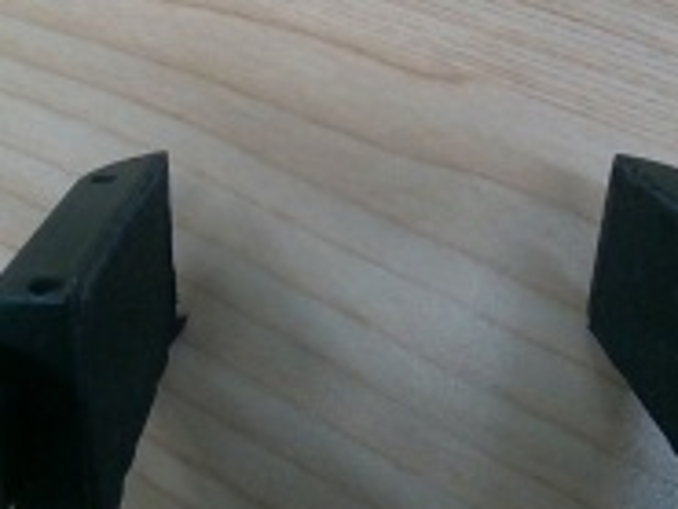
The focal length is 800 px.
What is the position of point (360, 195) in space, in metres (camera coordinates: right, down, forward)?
(0.003, -0.009, 0.120)

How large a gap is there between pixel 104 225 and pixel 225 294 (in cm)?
3.8

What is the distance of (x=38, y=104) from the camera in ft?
0.407

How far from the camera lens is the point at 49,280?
0.220 feet

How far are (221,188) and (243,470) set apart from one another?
4.1 cm

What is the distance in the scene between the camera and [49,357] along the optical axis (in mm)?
65

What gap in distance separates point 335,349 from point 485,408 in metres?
0.021

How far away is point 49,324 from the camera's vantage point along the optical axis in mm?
64

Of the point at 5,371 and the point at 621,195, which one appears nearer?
the point at 5,371

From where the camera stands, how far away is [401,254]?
11.6cm

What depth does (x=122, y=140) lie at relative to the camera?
12.2 centimetres

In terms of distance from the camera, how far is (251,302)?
112 millimetres

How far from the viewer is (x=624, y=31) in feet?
0.442

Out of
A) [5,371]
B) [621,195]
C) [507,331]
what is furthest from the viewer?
[507,331]

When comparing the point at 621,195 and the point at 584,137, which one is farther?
the point at 584,137

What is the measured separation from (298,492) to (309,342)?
0.064 feet

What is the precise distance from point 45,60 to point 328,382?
0.071 m

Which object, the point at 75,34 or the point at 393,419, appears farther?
the point at 75,34

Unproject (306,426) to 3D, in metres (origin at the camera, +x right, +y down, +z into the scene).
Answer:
(-0.004, 0.022, 0.105)

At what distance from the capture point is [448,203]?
0.392ft

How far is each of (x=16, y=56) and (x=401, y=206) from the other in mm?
69

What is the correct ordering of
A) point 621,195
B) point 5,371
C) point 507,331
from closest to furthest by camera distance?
point 5,371, point 621,195, point 507,331

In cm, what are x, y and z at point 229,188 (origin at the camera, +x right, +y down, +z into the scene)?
(-1.7, -1.0, 11.9)
